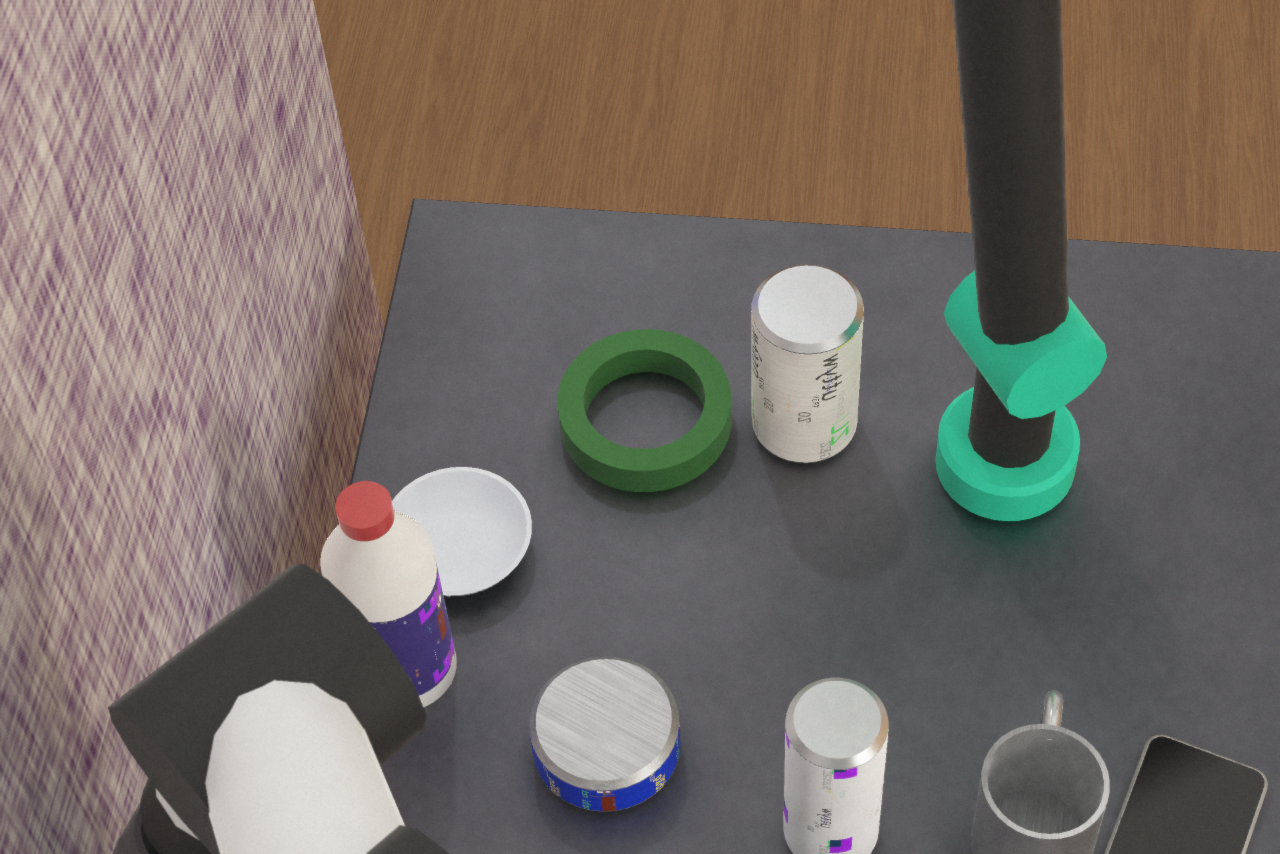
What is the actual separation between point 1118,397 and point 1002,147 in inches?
14.38

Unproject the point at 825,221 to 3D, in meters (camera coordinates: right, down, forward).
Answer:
(0.203, -0.225, 2.575)

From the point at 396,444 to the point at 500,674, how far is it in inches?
7.13

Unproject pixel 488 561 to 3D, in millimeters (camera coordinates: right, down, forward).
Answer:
(-92, 82, 1427)

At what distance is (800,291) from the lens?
138.6 centimetres

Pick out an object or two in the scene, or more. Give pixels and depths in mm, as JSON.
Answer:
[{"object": "can", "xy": [605, 733], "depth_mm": 1322}]

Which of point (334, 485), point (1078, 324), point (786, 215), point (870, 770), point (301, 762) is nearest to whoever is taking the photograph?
point (301, 762)

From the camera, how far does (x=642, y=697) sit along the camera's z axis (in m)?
1.33

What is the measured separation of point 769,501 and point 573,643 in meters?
0.15

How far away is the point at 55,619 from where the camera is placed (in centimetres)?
108.0

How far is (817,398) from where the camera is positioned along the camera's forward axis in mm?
1402

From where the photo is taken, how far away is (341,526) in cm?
125.1

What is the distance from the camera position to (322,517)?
1.59 m

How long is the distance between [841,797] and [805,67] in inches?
63.11

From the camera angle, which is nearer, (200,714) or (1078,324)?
(200,714)

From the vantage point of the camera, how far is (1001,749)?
1.27m

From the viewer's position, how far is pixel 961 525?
4.699 ft

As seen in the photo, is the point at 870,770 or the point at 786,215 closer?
the point at 870,770
